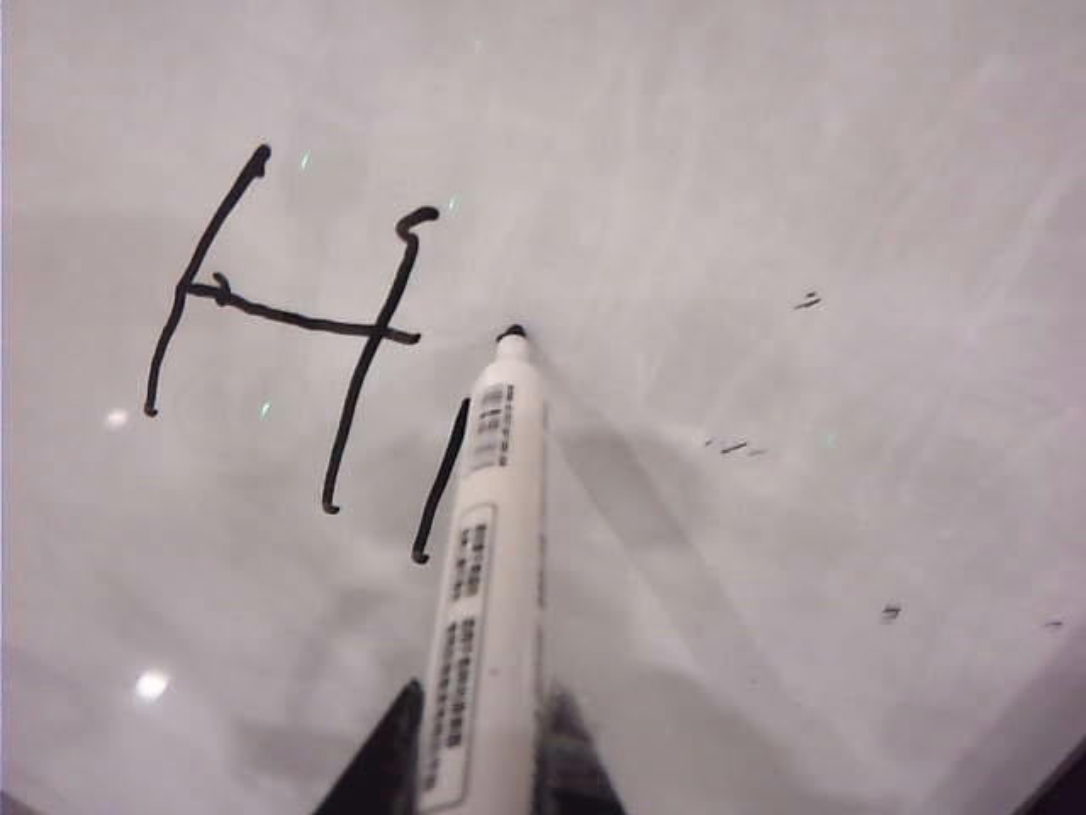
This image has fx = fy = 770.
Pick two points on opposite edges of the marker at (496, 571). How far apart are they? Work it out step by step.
Actual span: about 1.4 cm
Opposite edges: (443, 567), (542, 575)
Span in the image = sqrt((542 - 443)^2 + (575 - 567)^2) = 99 px
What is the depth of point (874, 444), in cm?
15.8
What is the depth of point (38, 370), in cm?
20.4
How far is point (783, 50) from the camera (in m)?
0.139
